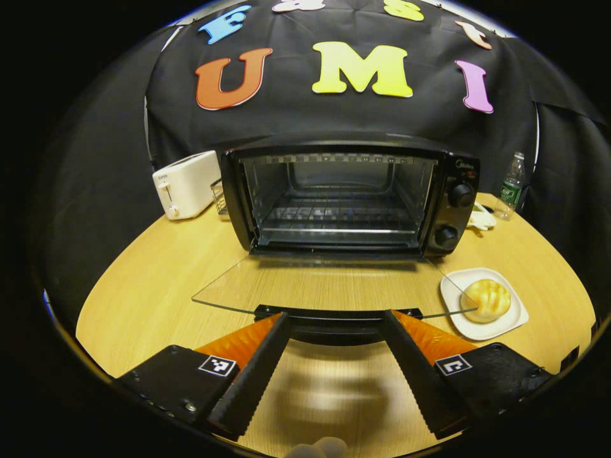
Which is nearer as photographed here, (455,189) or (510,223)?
(455,189)

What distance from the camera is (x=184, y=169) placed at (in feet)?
1.318

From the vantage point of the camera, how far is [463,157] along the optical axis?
164 mm

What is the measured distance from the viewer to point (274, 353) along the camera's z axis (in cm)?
10.1

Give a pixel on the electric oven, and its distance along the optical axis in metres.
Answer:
[347, 194], 0.411 metres

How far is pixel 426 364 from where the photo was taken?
6.0cm

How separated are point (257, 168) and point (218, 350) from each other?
25.8 cm

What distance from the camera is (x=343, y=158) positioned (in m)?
0.207

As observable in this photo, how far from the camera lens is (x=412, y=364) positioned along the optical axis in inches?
2.72

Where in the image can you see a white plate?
[510, 321]

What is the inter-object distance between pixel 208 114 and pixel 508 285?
92.7 cm

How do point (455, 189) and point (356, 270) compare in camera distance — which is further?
point (356, 270)

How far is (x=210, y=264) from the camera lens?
0.322 metres

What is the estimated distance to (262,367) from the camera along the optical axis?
3.17 inches

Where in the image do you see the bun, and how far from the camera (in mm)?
(486,300), 153 mm

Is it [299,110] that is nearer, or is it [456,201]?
[456,201]

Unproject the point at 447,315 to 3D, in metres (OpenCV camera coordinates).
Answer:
(0.167, 0.121, 0.179)

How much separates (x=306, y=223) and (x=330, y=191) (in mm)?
141

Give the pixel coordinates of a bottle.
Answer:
(512,186)

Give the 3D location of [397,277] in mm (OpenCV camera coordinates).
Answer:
(126, 77, 253)

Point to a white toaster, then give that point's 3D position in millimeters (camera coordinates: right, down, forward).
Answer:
(186, 184), at (-292, -119, 418)

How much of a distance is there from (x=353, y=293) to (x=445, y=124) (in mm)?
678
